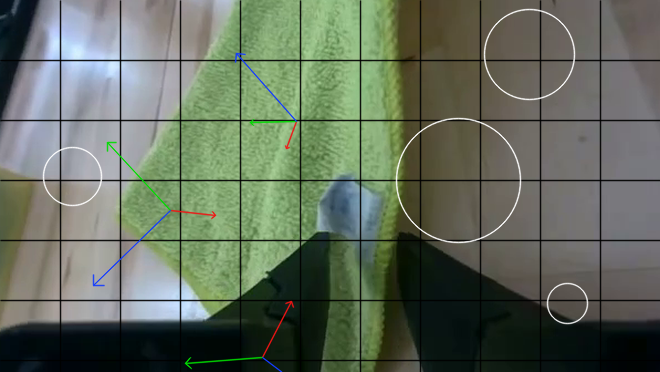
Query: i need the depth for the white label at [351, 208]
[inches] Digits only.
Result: 4.6
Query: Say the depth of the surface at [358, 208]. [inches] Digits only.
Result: 4.5
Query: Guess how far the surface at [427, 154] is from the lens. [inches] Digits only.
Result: 4.5
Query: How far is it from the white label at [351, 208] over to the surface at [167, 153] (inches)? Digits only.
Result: 4.5
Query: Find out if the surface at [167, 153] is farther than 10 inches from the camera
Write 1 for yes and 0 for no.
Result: 0
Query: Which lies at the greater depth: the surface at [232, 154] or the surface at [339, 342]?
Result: surface at [232, 154]
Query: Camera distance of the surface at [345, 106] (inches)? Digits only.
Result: 5.2
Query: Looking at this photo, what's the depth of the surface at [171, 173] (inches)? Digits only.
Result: 7.0
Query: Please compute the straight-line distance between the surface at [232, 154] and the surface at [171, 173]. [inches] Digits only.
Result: 1.6
